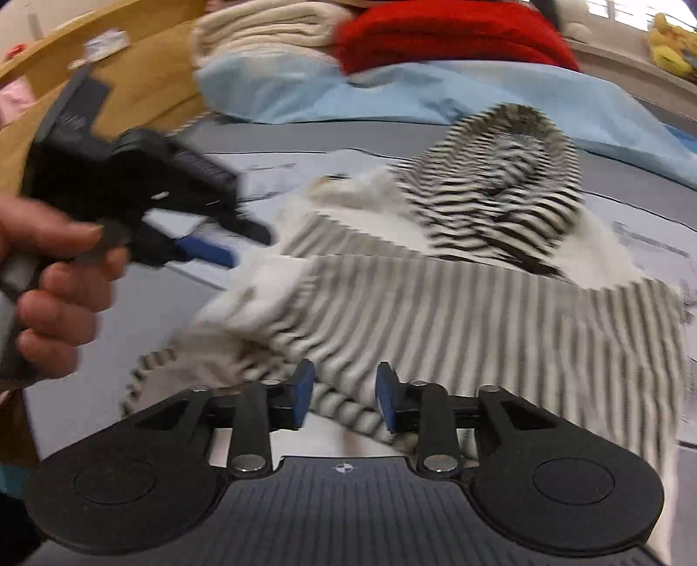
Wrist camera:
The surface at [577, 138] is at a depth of 0.40m.
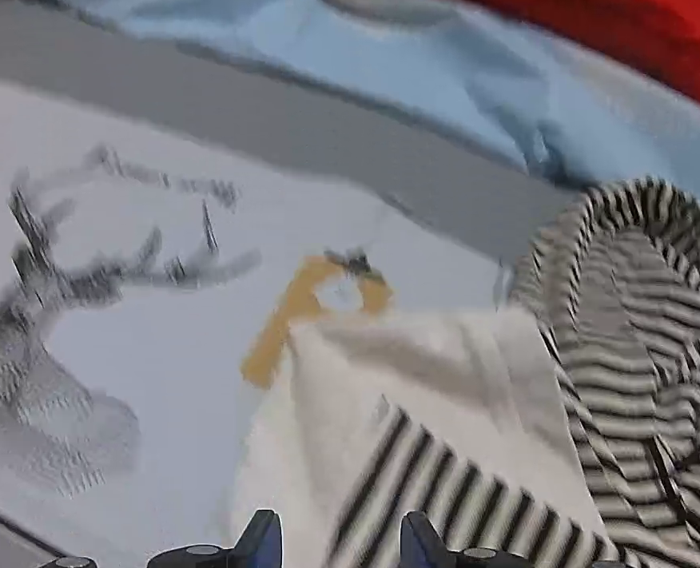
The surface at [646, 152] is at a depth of 0.55m.
